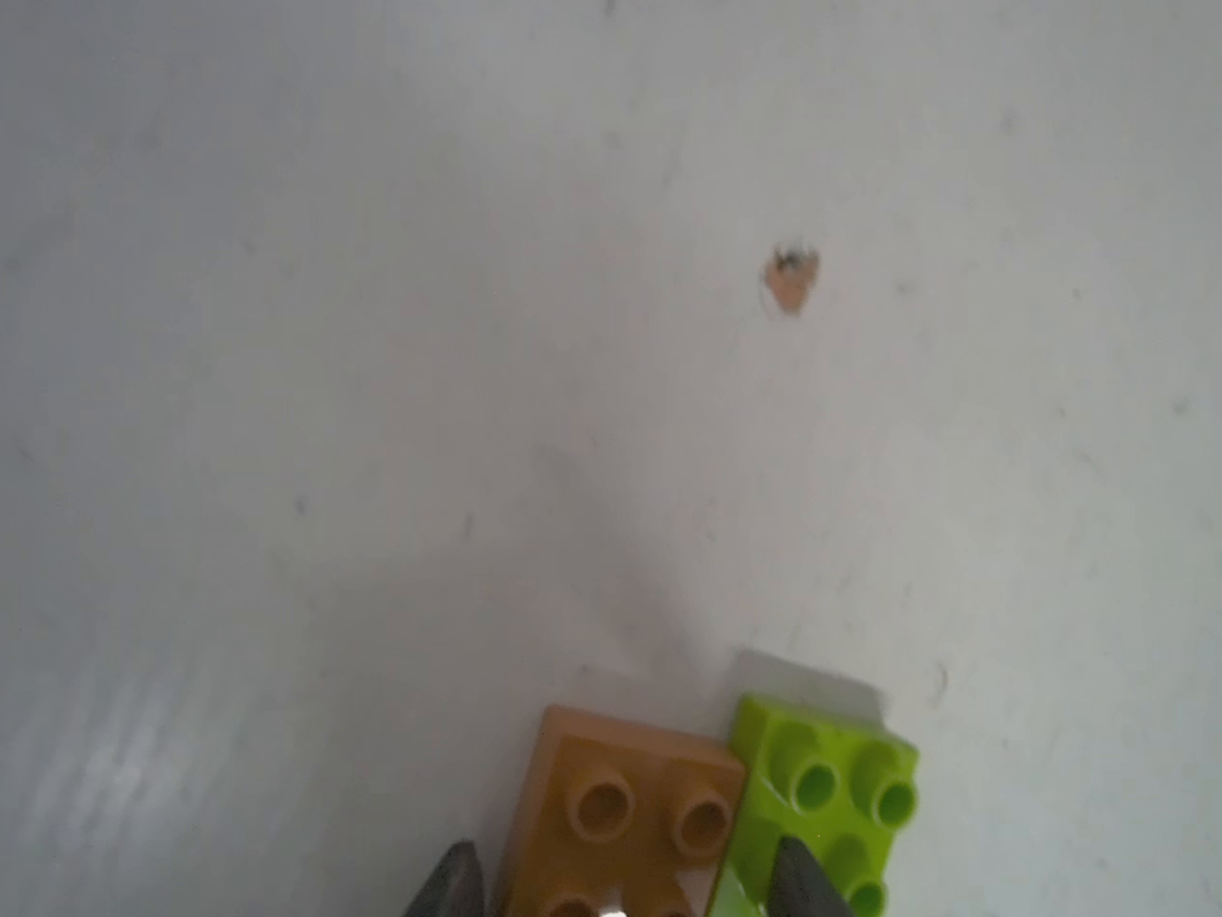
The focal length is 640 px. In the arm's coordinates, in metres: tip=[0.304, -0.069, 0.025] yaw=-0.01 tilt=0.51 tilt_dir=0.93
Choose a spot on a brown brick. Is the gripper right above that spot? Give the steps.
Brown brick: pixel (614, 829)
Where the gripper would land: (586, 848)
Error right in the image ≈ 0.004 m
Error up in the image ≈ 0.003 m
Image right, in the arm's axes = (cos(yaw), sin(yaw)) = (cos(-0.01), sin(-0.01)) = (1.000, -0.010)
Image up, in the arm's axes = (-sin(yaw), cos(yaw)) = (0.010, 1.000)
Move = error right * image right + error up * image up = 0.004 * (1.000, -0.010) + 0.003 * (0.010, 1.000) = (0.004, 0.003) m
New position = tip + move = (0.304, -0.069) + (0.004, 0.003) = (0.308, -0.066) m
Length of the move = sqrt(0.004^2 + 0.003^2) = 0.005 m
Lined up (within 0.02 m)? 0.005 < 0.02, so yes
